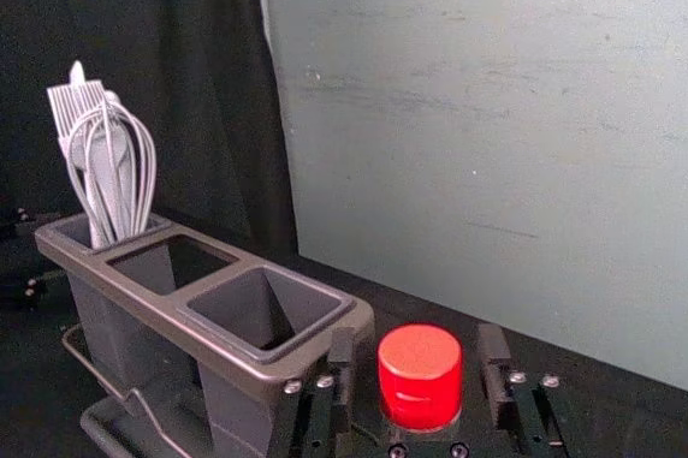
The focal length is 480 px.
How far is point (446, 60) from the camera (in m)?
0.728
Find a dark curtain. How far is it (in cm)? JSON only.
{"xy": [131, 12], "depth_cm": 79.6}
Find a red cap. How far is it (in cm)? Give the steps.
Position in the image: (419, 374)
Edges: (378, 378), (462, 378)
Span in the image = 462 − 378 = 84 px
Actual span ≈ 2.9 cm
Depth = focal length × actual span ÷ span in the image = 480 × 2.9 ÷ 84 = 16.6 cm
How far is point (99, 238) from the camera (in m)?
0.304
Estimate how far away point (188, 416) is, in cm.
34.4
